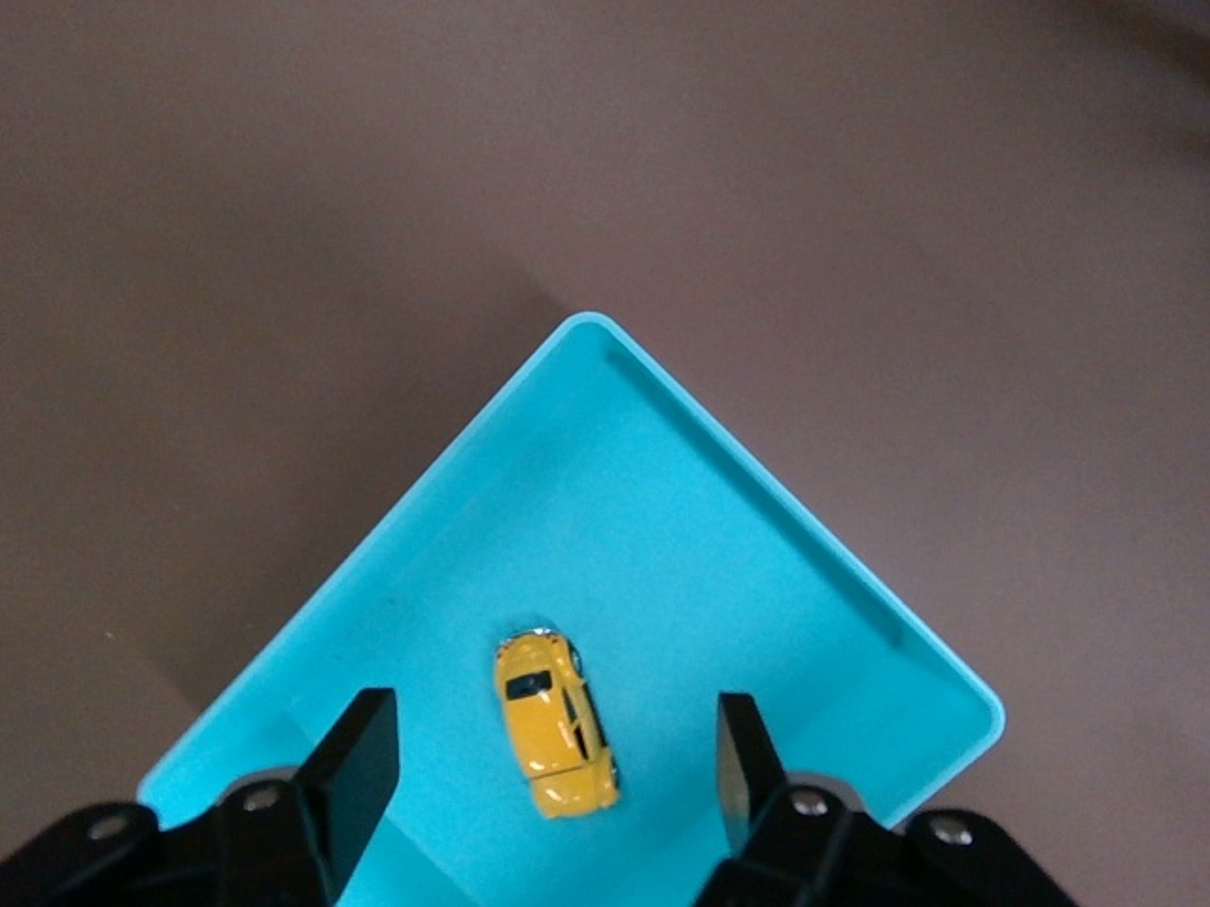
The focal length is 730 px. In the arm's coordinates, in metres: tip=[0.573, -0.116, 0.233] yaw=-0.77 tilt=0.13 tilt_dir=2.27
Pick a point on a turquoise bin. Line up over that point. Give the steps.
Turquoise bin: pixel (594, 511)
Going straight down, the gripper lands at: (641, 521)
Gap right in the picture ≈ -0.025 m
Gap up in the picture ≈ 0.005 m
Picture right, in the arm's axes = (cos(yaw), sin(yaw)) = (cos(-0.77), sin(-0.77)) = (0.718, -0.696)
Picture up, in the arm's axes = (-sin(yaw), cos(yaw)) = (0.696, 0.718)
Move = gap right · picture right + gap up · picture up = -0.025 · (0.718, -0.696) + 0.005 · (0.696, 0.718) = (-0.014, 0.021) m
Target = tip + move = (0.573, -0.116) + (-0.014, 0.021) = (0.559, -0.095) m
Length of the move = √((-0.014)² + 0.021²) = 0.025 m
Lined up already (within 0.02 m)? 0.025 ≥ 0.02, so no
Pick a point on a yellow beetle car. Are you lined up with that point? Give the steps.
Yellow beetle car: pixel (560, 747)
Going straight down, the gripper lands at: (641, 521)
Gap right in the picture ≈ -0.041 m
Gap up in the picture ≈ -0.116 m
Picture right, in the arm's axes = (cos(yaw), sin(yaw)) = (cos(-0.77), sin(-0.77)) = (0.718, -0.696)
Picture up, in the arm's axes = (-sin(yaw), cos(yaw)) = (0.696, 0.718)
Move = gap right · picture right + gap up · picture up = -0.041 · (0.718, -0.696) + (-0.116) · (0.696, 0.718) = (-0.110, -0.055) m
Target = tip + move = (0.573, -0.116) + (-0.110, -0.055) = (0.463, -0.171) m
Length of the move = √((-0.110)² + (-0.055)²) = 0.123 m
Lined up (within 0.02 m)? 0.123 ≥ 0.02, so no
